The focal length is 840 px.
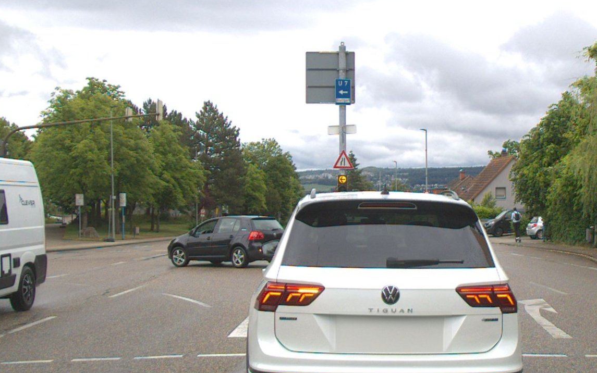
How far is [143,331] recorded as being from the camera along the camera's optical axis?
11.4 metres

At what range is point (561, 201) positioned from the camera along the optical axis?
40092 mm

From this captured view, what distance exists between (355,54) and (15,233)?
22162 millimetres

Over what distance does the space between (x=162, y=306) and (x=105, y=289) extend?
4204 mm

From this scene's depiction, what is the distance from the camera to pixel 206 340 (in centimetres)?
1029

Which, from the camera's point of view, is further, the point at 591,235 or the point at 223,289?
the point at 591,235

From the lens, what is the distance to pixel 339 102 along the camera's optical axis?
3398 cm

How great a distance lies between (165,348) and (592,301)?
27.0ft

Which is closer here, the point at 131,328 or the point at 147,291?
the point at 131,328

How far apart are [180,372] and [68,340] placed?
3.07m

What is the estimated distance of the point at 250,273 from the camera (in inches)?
869

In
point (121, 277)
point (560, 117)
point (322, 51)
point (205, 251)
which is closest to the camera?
point (121, 277)

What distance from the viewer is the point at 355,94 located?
34.2 metres

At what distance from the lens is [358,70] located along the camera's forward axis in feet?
111

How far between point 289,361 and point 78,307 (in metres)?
10.6

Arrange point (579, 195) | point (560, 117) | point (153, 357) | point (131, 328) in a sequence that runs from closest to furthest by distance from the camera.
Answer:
point (153, 357) < point (131, 328) < point (579, 195) < point (560, 117)

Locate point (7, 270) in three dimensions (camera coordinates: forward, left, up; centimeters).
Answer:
(1361, 452, -126)

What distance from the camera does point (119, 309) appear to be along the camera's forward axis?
14.3 meters

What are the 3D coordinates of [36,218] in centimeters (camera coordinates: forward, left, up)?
(1501, 449, -54)

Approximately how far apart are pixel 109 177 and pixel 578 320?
56415 mm

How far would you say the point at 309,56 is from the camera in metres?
34.4

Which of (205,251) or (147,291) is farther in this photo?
(205,251)

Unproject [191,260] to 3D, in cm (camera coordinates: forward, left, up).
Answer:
(2634, 329, -217)
